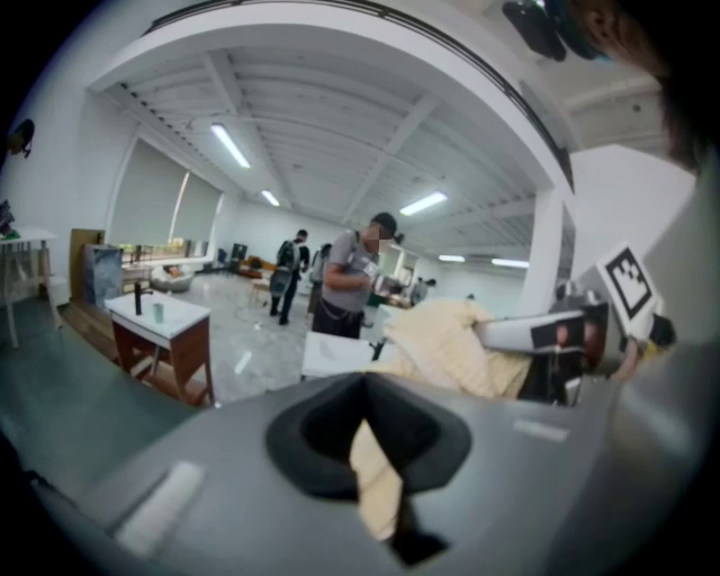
Q1. How far is pixel column 272, row 282 from me, looking through this camera?
A1. 2.38 m.

Q2. What is the distance between pixel column 476, row 227 and pixel column 281, row 277, measured point to point?
A2. 4.14 m.

Q3. Measure the straight-line distance from pixel column 408, row 223 to pixel column 497, row 262.
A3. 2.79 m.

Q4. Ranking pixel column 278, row 222 and pixel column 399, row 402 by distance from the camera, which comes out farther?
A4. Pixel column 278, row 222.

Q5. Which is closer: pixel column 281, row 277, pixel column 497, row 262?
A5. Pixel column 281, row 277.

Q6. For this image, determine the depth of pixel column 408, row 223.
A6. 4.62 m.

Q7. Compute the norm of the vector from pixel column 272, row 282 to pixel column 399, row 402.
A7. 2.68 m.

Q8. Pixel column 476, row 227 is how far from the camera?
A8. 3.33 m.

